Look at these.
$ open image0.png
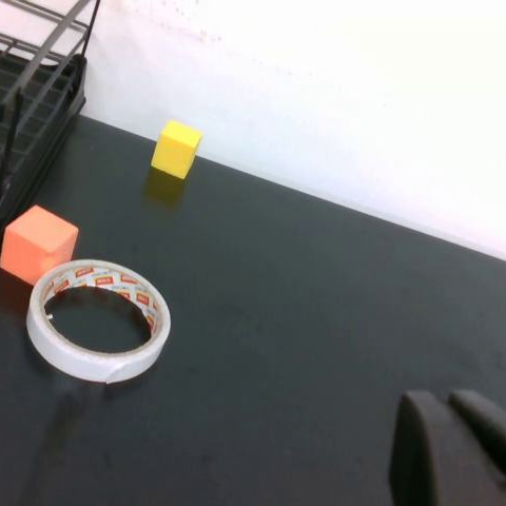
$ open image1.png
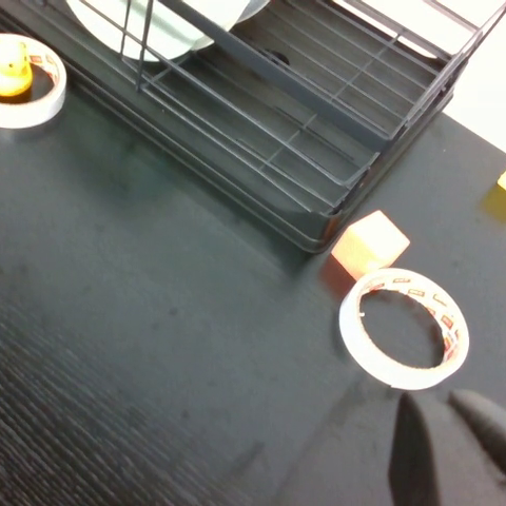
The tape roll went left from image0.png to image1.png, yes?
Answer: No.
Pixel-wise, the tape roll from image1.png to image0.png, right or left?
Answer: Left.
